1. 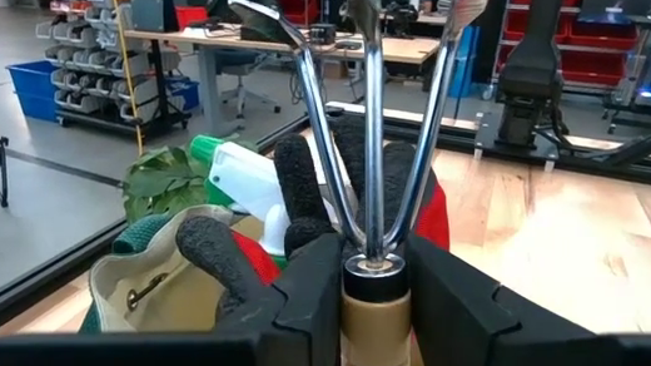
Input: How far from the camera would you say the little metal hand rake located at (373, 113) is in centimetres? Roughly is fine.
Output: 9
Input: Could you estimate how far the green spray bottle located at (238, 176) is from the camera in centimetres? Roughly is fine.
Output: 21
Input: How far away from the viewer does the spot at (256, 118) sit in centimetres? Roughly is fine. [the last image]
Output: 335
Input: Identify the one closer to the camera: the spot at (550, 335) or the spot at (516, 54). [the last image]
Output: spot at (550, 335)
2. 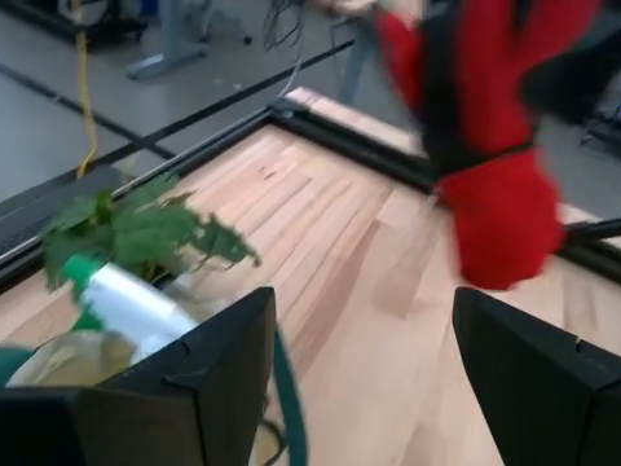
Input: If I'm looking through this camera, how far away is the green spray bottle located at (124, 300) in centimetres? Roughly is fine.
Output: 22
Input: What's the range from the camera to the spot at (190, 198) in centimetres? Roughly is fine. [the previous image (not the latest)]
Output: 30
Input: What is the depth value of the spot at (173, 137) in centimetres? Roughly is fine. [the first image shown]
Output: 299
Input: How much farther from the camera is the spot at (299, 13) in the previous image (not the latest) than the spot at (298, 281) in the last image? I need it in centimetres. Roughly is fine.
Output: 422
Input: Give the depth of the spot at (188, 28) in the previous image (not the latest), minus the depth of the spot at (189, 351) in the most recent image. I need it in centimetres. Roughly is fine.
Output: 239
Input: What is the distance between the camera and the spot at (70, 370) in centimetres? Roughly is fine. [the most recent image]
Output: 21
